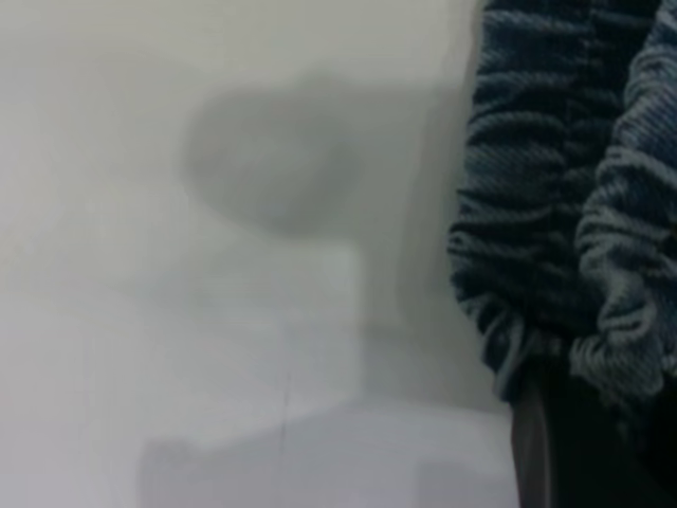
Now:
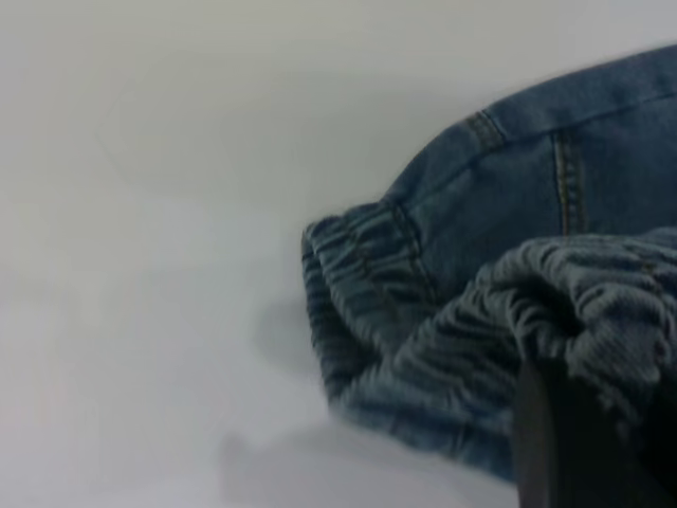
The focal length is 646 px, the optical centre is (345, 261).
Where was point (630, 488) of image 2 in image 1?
on the gripper
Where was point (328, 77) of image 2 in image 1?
out of view
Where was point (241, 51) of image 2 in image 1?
out of view
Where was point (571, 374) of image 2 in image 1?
on the gripper
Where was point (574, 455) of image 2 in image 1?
on the gripper
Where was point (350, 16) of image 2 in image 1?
out of view
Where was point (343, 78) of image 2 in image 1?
out of view
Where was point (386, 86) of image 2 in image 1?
out of view
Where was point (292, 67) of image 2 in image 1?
out of view
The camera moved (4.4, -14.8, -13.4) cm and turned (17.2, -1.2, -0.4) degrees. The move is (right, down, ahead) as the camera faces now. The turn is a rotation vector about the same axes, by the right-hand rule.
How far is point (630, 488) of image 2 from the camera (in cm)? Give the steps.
Same point in image 1: it moves with the camera, so can't triangulate
Depth by eye ≈ 8.3 cm
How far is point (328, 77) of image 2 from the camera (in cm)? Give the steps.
Same point in image 1: out of view, so can't triangulate
Depth by eye ≈ 31.5 cm
